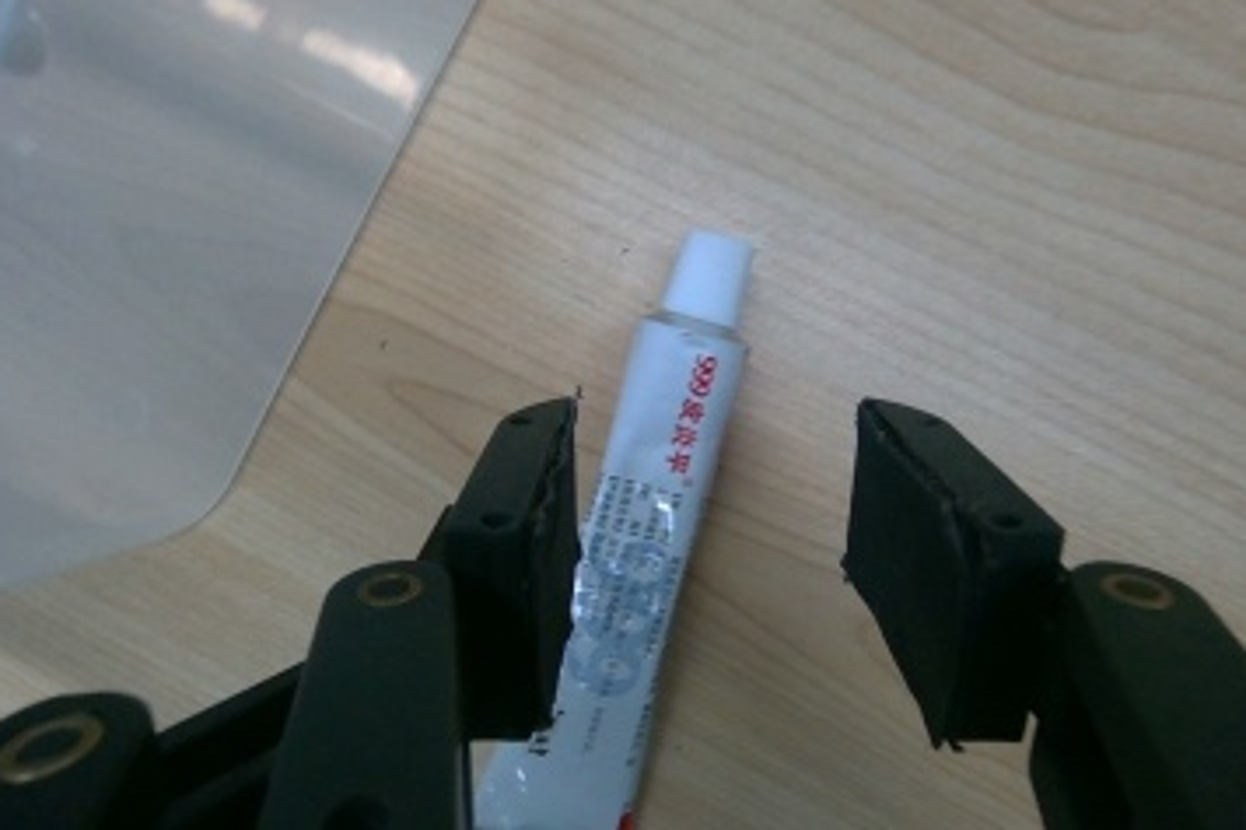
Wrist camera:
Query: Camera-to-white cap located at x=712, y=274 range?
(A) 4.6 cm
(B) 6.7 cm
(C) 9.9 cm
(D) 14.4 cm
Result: (D)
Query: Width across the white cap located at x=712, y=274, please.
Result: 1.3 cm
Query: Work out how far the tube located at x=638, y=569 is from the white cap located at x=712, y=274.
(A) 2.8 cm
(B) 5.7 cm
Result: (B)
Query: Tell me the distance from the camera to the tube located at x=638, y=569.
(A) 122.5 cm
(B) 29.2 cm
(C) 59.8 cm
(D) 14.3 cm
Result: (D)
